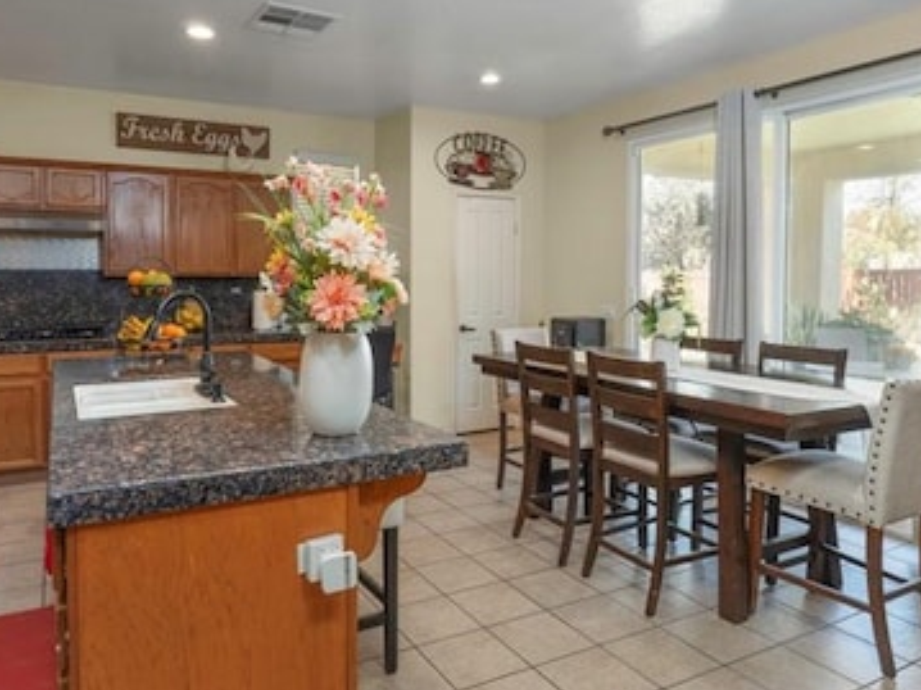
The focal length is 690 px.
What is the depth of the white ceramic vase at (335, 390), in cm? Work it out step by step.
Endpoints: (335, 332), (335, 437)
Real size ≈ 25.7 cm
Size in pixels = 437 - 332 = 105 px
Depth = focal length · real size / size in pixels = 690 · 25.7 / 105 = 168.9 cm
